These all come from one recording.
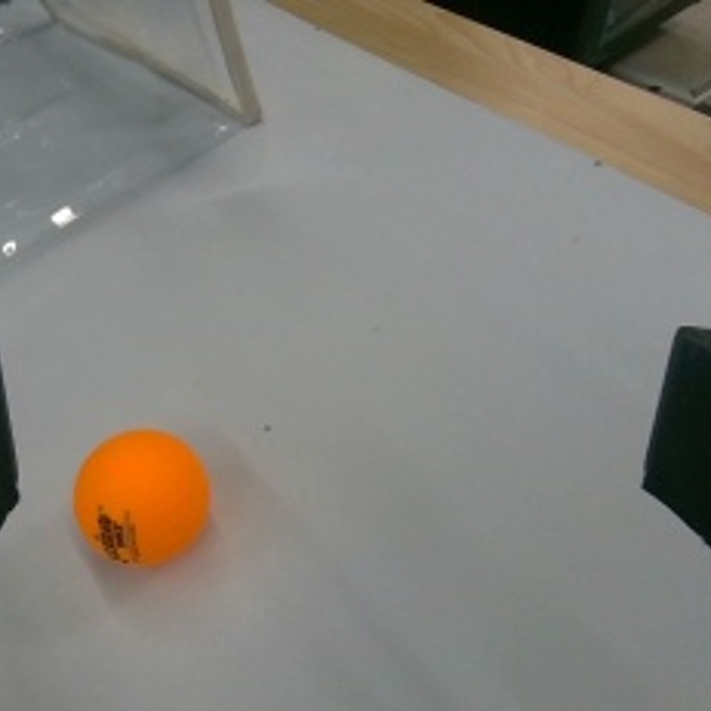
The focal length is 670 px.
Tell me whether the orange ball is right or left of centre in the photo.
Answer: left
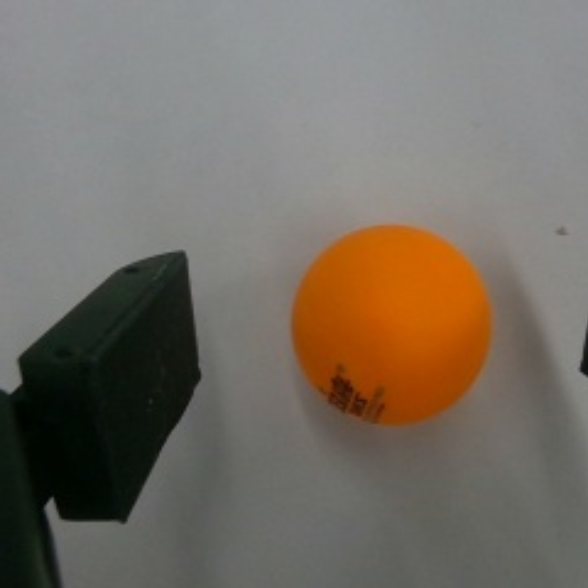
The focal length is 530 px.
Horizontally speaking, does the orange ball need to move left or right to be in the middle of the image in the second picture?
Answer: left
